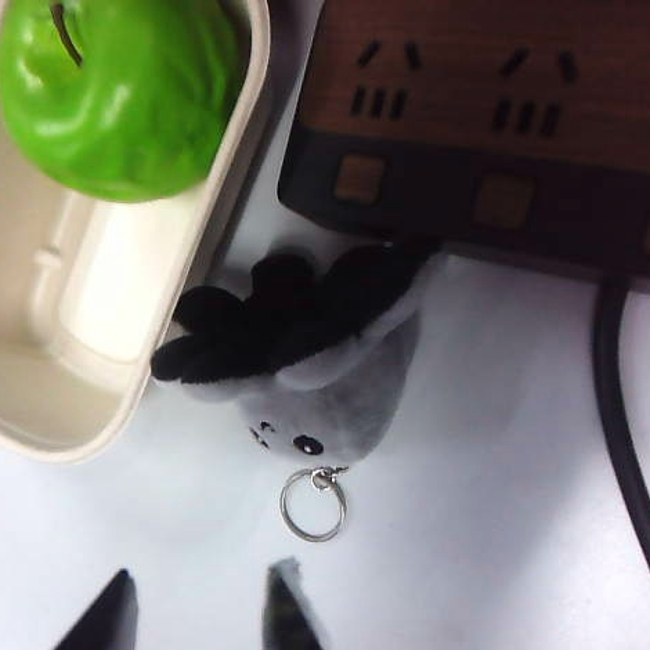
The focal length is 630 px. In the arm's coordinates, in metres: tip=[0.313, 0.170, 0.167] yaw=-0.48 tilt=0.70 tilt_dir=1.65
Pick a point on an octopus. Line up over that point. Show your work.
Octopus: at (339, 387)
Where the gripper would land: (396, 447)
Error right in the image ≈ -0.004 m
Error up in the image ≈ 0.024 m
Image right, in the arm's axes = (cos(yaw), sin(yaw)) = (cos(-0.48), sin(-0.48)) = (0.887, -0.462)
Image up, in the arm's axes = (-sin(yaw), cos(yaw)) = (0.462, 0.887)
Move = error right * image right + error up * image up = -0.004 * (0.887, -0.462) + 0.024 * (0.462, 0.887) = (0.008, 0.023) m
New position = tip + move = (0.313, 0.170) + (0.008, 0.023) = (0.321, 0.193) m
Distance to move = sqrt(0.008^2 + 0.023^2) = 0.024 m
Lined up to begin with (within 0.02 m)? 0.024 >= 0.02, so no
